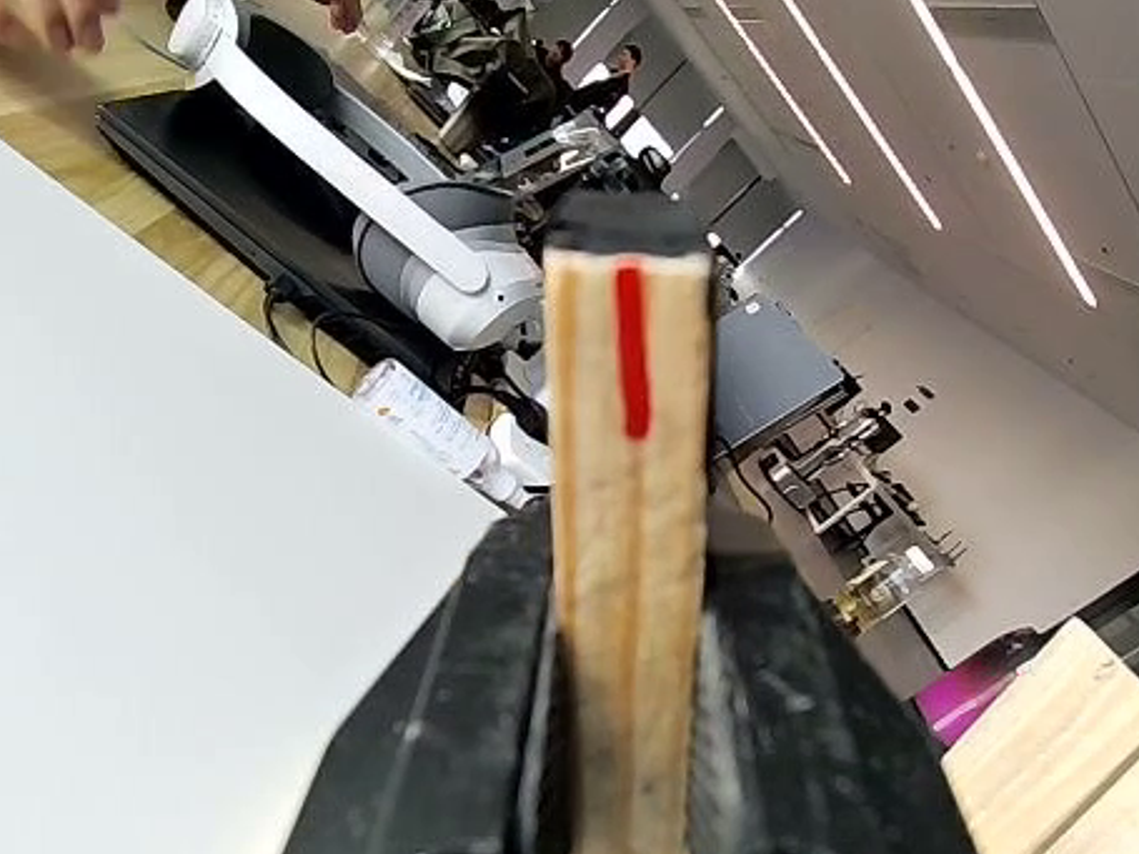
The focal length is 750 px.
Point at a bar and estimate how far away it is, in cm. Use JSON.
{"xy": [627, 449], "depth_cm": 6.4}
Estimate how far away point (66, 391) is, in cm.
29.1
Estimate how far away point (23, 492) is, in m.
0.25
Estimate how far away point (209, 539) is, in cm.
29.7
